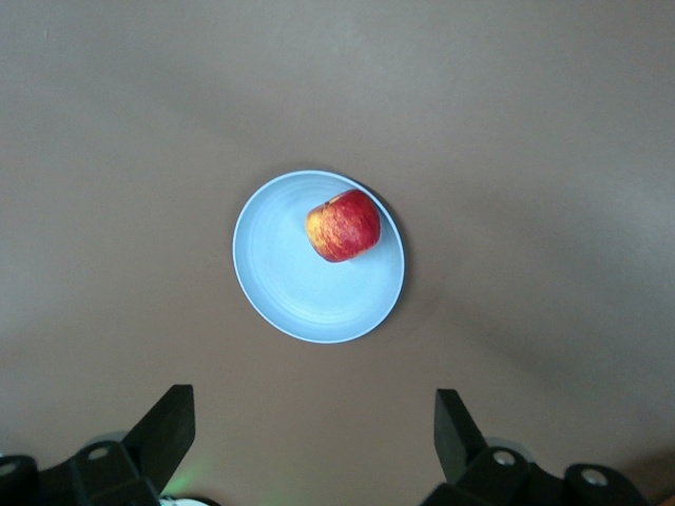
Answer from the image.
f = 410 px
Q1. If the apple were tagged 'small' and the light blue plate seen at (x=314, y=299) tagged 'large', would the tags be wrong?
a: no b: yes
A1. a

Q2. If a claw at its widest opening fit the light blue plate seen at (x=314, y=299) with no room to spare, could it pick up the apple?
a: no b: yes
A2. b

